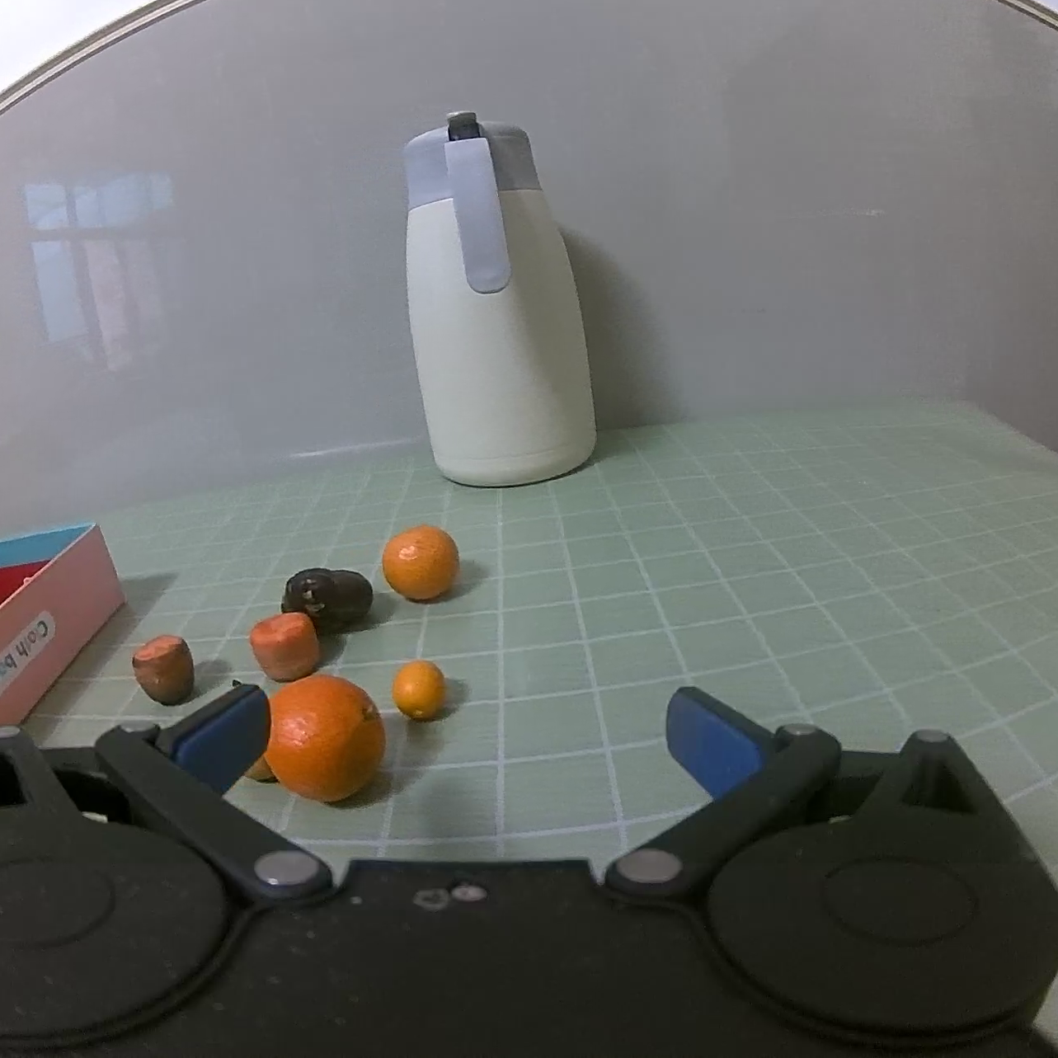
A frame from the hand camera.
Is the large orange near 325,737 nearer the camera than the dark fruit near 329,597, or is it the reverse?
large orange
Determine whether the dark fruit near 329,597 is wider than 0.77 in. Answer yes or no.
yes
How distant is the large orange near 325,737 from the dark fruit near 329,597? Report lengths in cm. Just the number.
10.8
